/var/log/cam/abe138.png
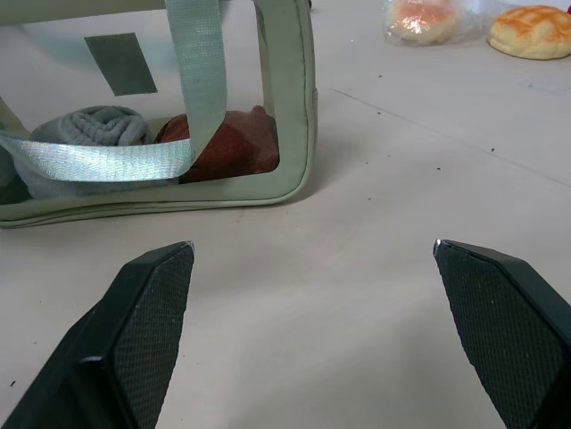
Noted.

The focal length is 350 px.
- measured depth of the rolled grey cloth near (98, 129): 23.4 centimetres
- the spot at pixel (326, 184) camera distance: 25.3 centimetres
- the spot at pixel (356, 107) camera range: 33.0 centimetres
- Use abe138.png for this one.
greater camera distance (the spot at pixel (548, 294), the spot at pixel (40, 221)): The spot at pixel (40, 221)
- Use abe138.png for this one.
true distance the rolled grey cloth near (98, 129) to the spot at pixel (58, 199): 5.5 centimetres
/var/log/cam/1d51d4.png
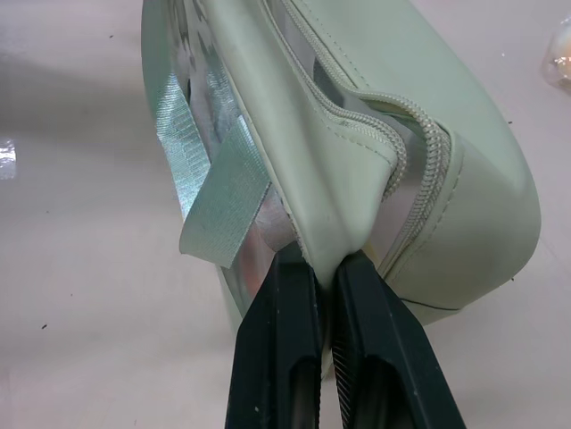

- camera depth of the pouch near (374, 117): 9.1 centimetres
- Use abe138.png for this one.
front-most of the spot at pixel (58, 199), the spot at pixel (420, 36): The spot at pixel (58, 199)
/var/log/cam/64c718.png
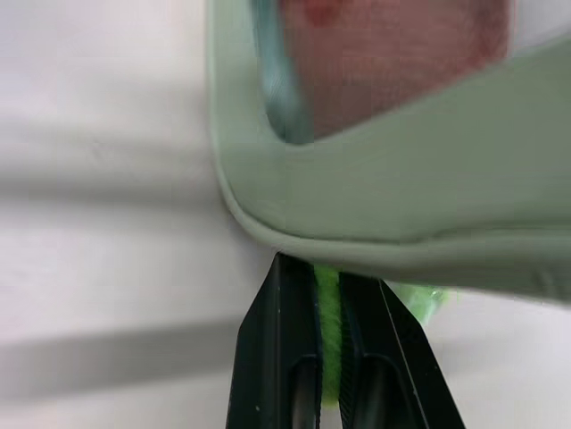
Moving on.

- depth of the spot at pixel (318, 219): 7.3 centimetres
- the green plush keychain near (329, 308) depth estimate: 7.0 centimetres
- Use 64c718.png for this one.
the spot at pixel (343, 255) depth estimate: 7.1 centimetres
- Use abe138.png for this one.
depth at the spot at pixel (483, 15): 44.8 centimetres
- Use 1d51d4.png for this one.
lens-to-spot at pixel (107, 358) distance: 19.4 centimetres
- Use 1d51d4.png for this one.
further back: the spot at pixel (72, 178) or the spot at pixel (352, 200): The spot at pixel (72, 178)
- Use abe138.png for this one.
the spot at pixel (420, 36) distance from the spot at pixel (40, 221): 44.9 centimetres
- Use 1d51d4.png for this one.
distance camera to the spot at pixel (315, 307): 6.6 centimetres
